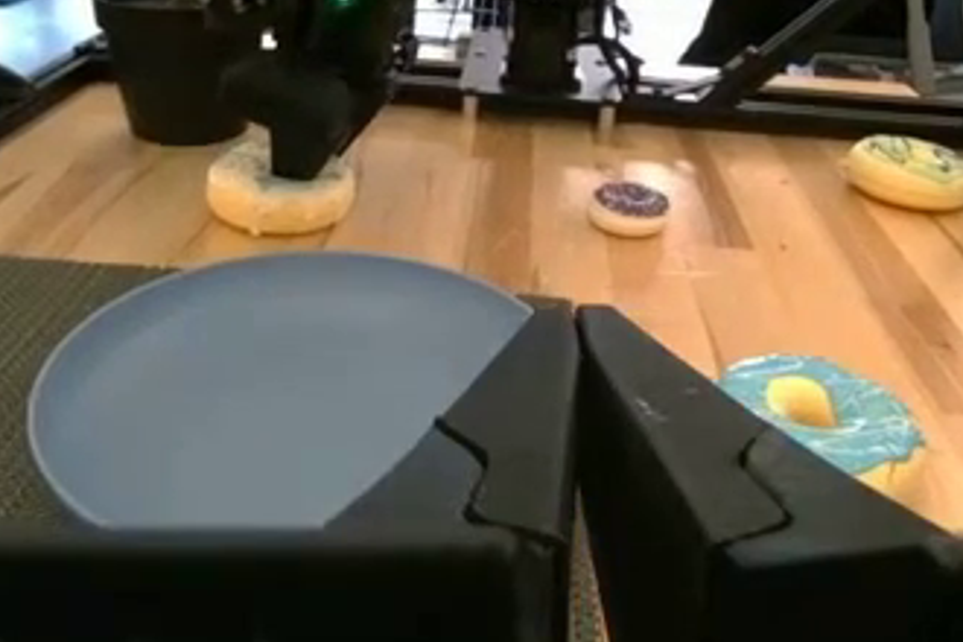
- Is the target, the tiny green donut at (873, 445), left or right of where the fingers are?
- right
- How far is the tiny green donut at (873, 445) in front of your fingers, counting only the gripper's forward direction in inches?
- approximately 7.5 in
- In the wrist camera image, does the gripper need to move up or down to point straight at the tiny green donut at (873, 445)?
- down
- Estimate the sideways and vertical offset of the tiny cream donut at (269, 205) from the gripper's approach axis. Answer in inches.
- left 5.3 in, then down 5.1 in
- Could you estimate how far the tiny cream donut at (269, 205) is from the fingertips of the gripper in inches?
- approximately 17.1 in
